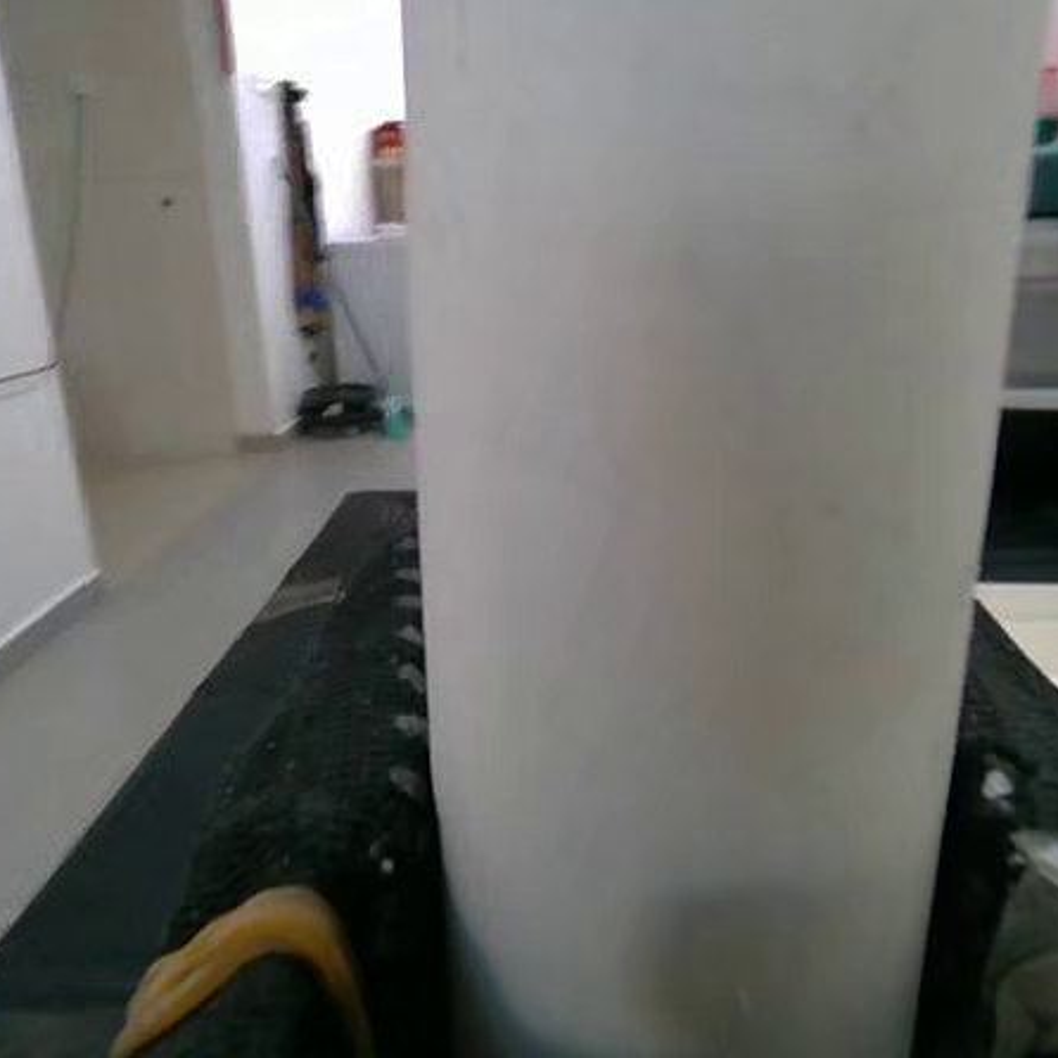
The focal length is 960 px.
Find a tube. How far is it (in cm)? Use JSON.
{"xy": [719, 466], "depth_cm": 5.5}
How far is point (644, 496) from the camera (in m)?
0.055
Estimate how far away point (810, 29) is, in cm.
5.2
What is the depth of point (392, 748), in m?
0.060
